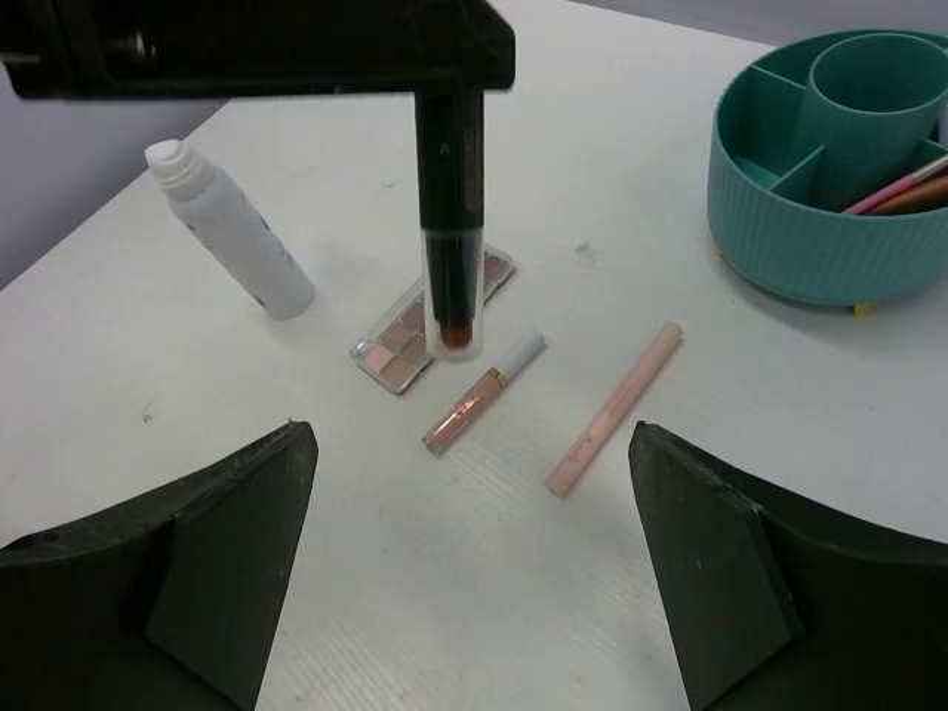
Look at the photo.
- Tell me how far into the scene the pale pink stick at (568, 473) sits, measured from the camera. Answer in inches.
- That's 13.3 inches.
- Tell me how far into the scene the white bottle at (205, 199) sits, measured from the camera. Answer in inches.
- That's 14.2 inches.
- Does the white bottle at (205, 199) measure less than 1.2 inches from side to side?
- Nope
